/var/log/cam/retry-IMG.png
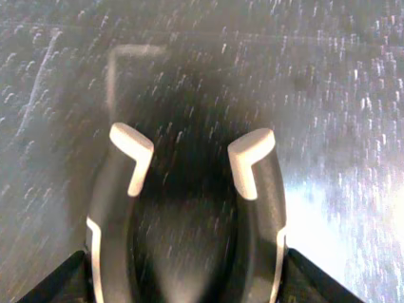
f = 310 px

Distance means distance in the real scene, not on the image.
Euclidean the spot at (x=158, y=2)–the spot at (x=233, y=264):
0.086 m
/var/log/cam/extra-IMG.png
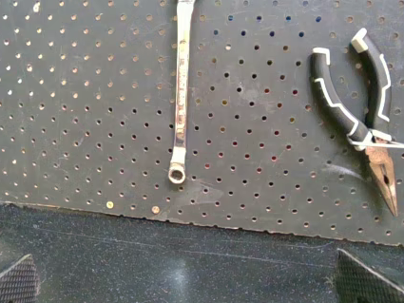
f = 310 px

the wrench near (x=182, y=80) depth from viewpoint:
0.294 m
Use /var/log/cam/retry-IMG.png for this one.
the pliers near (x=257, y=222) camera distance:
0.084 m
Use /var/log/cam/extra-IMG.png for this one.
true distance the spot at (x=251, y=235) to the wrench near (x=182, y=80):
0.174 m
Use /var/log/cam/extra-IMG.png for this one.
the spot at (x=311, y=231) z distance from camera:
0.327 m
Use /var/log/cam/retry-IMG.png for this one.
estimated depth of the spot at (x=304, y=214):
0.106 m
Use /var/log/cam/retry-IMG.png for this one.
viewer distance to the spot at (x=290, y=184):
0.104 m
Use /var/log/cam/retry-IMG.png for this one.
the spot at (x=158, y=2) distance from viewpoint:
0.091 m
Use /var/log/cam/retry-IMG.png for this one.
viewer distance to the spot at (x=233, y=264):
0.103 m
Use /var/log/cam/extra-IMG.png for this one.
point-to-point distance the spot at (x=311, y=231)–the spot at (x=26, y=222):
0.306 m
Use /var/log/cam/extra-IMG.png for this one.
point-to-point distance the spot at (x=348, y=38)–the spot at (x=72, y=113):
0.276 m
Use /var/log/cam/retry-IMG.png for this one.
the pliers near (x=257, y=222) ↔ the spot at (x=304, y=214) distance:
0.030 m
